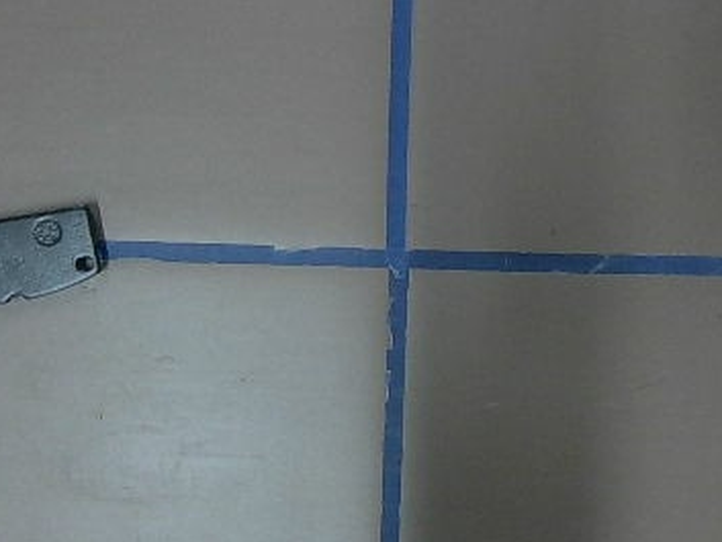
> I'm wondering how far the spot at pixel 643,495 is from the spot at pixel 43,103. Report lengths in inches. No need to be exact. Use a full sentence.
Measured in 3D, the distance from the spot at pixel 43,103 to the spot at pixel 643,495 is 14 in.
> What distance is the spot at pixel 682,146 from the camera at (inches)? No need to be exact. Use a full sentence.
The z-distance from the camera to the spot at pixel 682,146 is 19 in.
> Along the viewing direction, how far away is the spot at pixel 704,540 (inches)? No need to be exact. Use a full sentence.
Measured from the camera, the spot at pixel 704,540 is 19 in away.
> how far is the spot at pixel 369,9 from the spot at pixel 704,540 in real life
Report lengths in inches. No need to be exact. Use a full sentence.
A straight line from the spot at pixel 704,540 to the spot at pixel 369,9 would be 13 in long.
> Would the spot at pixel 369,9 be more than 8 in from the camera in this shot?
yes
> Quick sanity check: the spot at pixel 575,385 more than 27 in out from the camera?
no
> how far apart the spot at pixel 682,146 and the spot at pixel 575,385
Report lengths in inches. No need to be exact. Use a full sentence.
The distance separating the spot at pixel 682,146 and the spot at pixel 575,385 is roughly 5 in.
